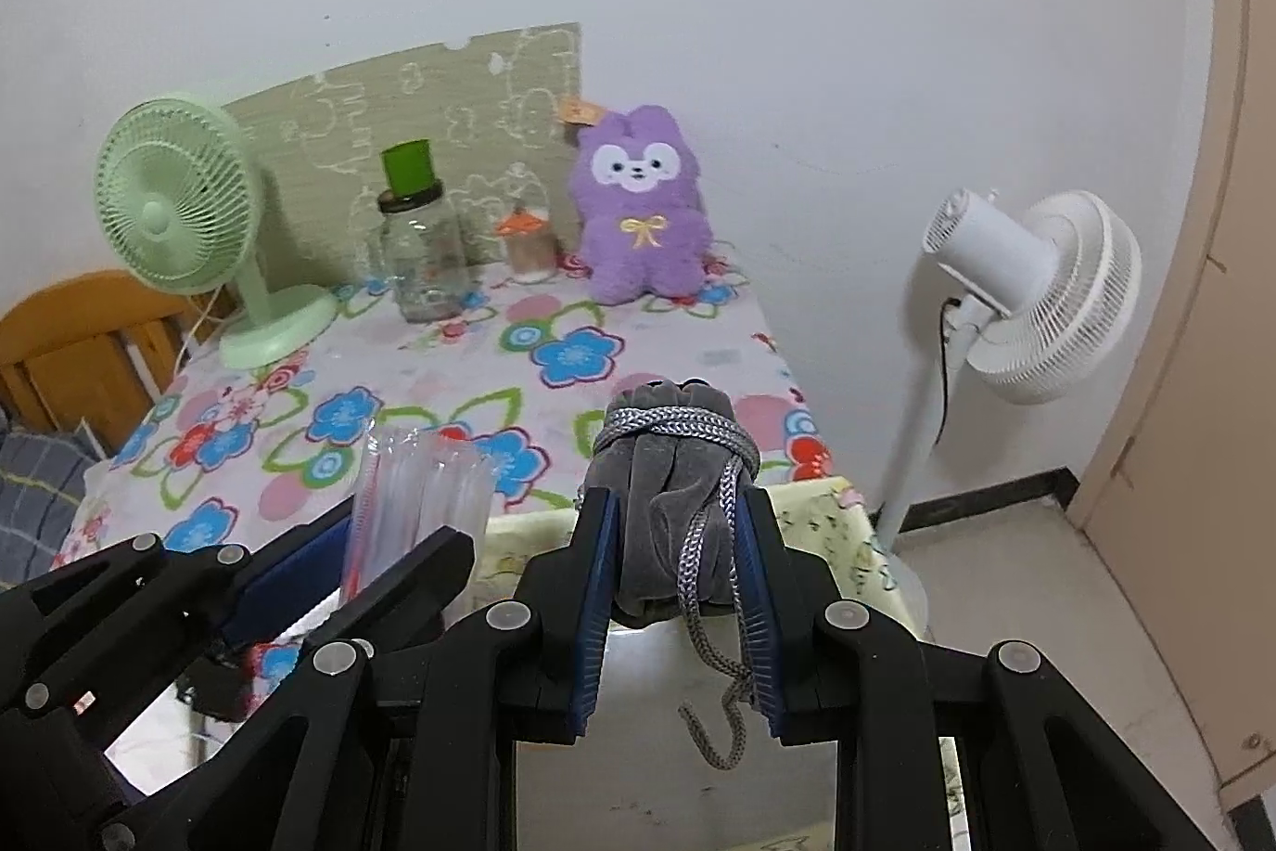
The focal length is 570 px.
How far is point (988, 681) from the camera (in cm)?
6.2
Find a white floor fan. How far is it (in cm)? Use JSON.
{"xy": [1052, 282], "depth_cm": 55.6}
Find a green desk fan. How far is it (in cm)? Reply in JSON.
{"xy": [202, 231], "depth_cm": 39.3}
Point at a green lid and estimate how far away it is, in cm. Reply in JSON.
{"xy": [408, 164], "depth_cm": 48.6}
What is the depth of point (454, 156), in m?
0.61
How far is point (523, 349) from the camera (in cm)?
51.4
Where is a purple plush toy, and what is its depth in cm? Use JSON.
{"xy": [634, 177], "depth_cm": 55.5}
